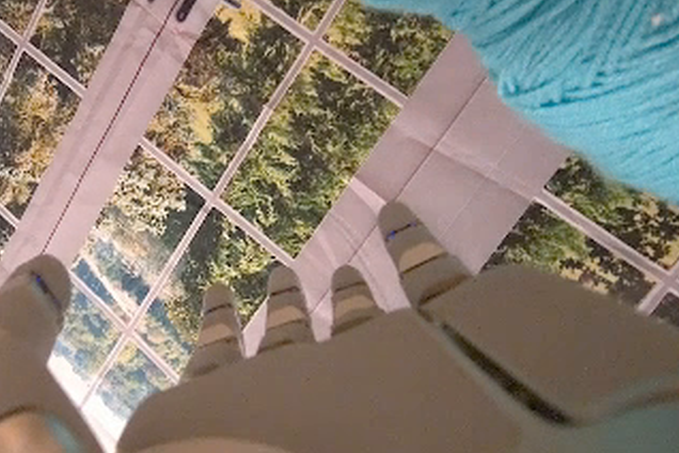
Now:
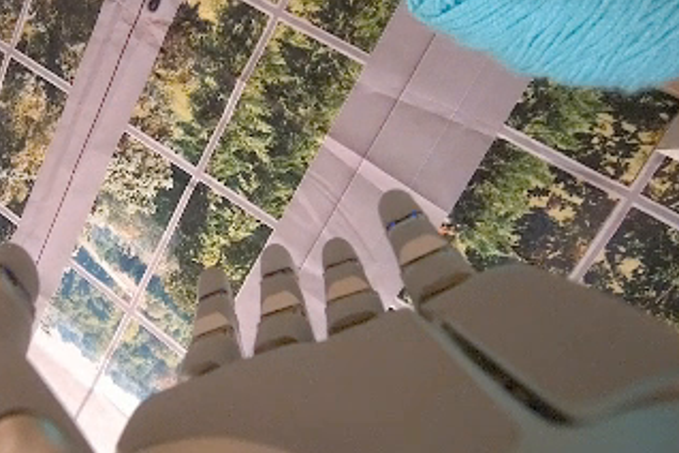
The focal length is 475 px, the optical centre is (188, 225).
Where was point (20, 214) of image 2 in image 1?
[19, 217]
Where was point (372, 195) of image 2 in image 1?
hidden
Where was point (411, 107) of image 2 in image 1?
[446, 158]
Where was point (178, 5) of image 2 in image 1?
[208, 18]
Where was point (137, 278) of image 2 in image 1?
[139, 299]
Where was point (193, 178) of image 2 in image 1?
[207, 203]
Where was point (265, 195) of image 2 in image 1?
[283, 231]
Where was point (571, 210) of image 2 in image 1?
[604, 287]
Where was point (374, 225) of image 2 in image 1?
[395, 276]
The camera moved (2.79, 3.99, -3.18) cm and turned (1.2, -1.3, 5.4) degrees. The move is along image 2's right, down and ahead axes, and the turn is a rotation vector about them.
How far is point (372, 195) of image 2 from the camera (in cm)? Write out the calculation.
Same point in image 1: hidden, so can't triangulate
Depth by eye ≈ 53.4 cm
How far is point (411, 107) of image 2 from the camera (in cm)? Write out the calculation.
Same point in image 1: (446, 158)
Lens distortion: small, but non-square pixels can throw off triangulation
Depth by eye ≈ 51.8 cm
